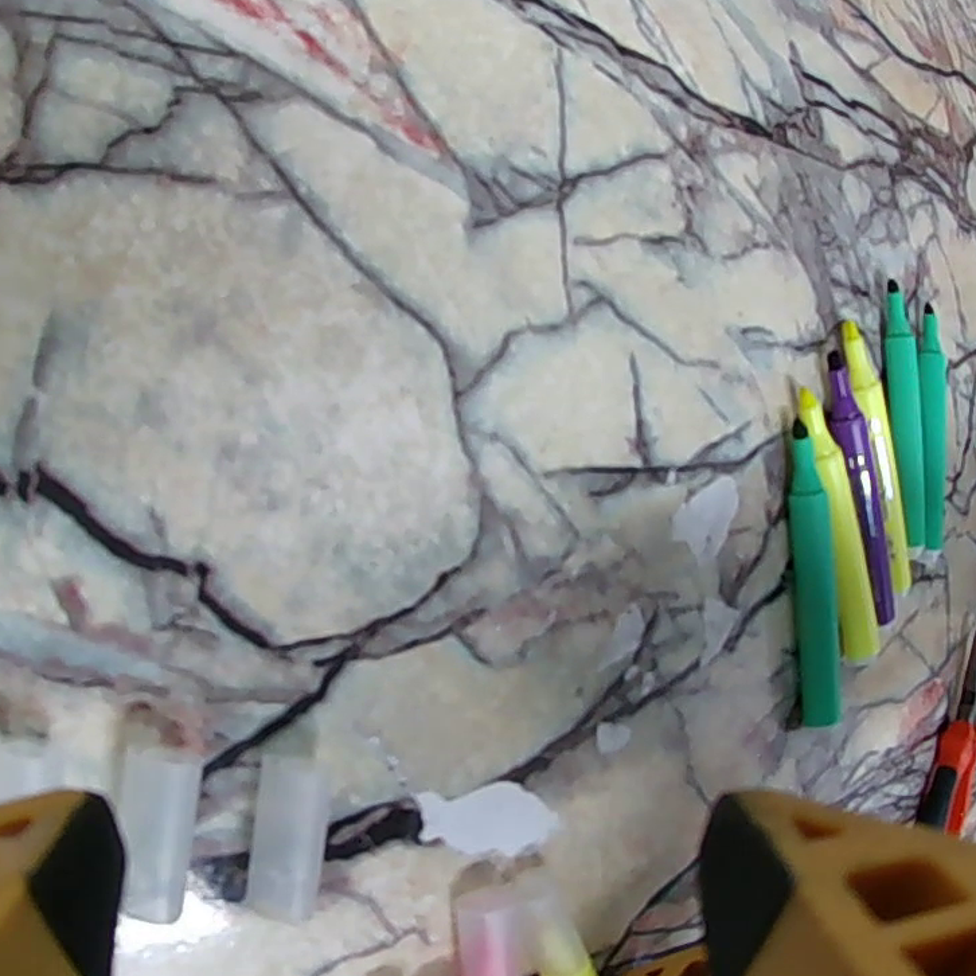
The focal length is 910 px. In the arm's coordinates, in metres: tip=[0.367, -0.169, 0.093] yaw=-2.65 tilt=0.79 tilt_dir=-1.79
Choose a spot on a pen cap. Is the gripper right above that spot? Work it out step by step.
Pen cap: pixel (490, 916)
Spot straight below the gripper: (123, 675)
Gap right in the picture ≈ 0.094 m
Gap up in the picture ≈ -0.079 m
Picture right, in the arm's axes = (cos(yaw), sin(yaw)) = (cos(-2.65), sin(-2.65)) = (-0.882, -0.472)
Picture up, in the arm's axes = (-sin(yaw), cos(yaw)) = (0.472, -0.882)
Move = gap right · picture right + gap up · picture up = 0.094 · (-0.882, -0.472) + (-0.079) · (0.472, -0.882) = (-0.120, 0.025) m
New position = tip + move = (0.367, -0.169) + (-0.120, 0.025) = (0.247, -0.144) m
Length of the move = √((-0.120)² + 0.025²) = 0.123 m
Lined up (within 0.02 m)? 0.123 ≥ 0.02, so no
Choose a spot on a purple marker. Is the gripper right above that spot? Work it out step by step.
Purple marker: pixel (848, 428)
Spot straight below the gripper: (123, 675)
Gap right in the picture ≈ 0.262 m
Gap up in the picture ≈ 0.056 m
Picture right, in the arm's axes = (cos(yaw), sin(yaw)) = (cos(-2.65), sin(-2.65)) = (-0.882, -0.472)
Picture up, in the arm's axes = (-sin(yaw), cos(yaw)) = (0.472, -0.882)
Move = gap right · picture right + gap up · picture up = 0.262 · (-0.882, -0.472) + 0.056 · (0.472, -0.882) = (-0.205, -0.173) m
New position = tip + move = (0.367, -0.169) + (-0.205, -0.173) = (0.162, -0.342) m
Length of the move = √((-0.205)² + (-0.173)²) = 0.268 m
Lined up (within 0.02 m)? 0.268 ≥ 0.02, so no
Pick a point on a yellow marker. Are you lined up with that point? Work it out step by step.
Yellow marker: pixel (861, 639)
Spot straight below the gripper: (123, 675)
Gap right in the picture ≈ 0.279 m
Gap up in the picture ≈ -0.028 m (measured parallel to the ground, though from here the point appears above the landing spot)
Picture right, in the arm's axes = (cos(yaw), sin(yaw)) = (cos(-2.65), sin(-2.65)) = (-0.882, -0.472)
Picture up, in the arm's axes = (-sin(yaw), cos(yaw)) = (0.472, -0.882)
Move = gap right · picture right + gap up · picture up = 0.279 · (-0.882, -0.472) + (-0.028) · (0.472, -0.882) = (-0.259, -0.107) m
New position = tip + move = (0.367, -0.169) + (-0.259, -0.107) = (0.108, -0.276) m
Length of the move = √((-0.259)² + (-0.107)²) = 0.280 m
Lined up (within 0.02 m)? 0.280 ≥ 0.02, so no
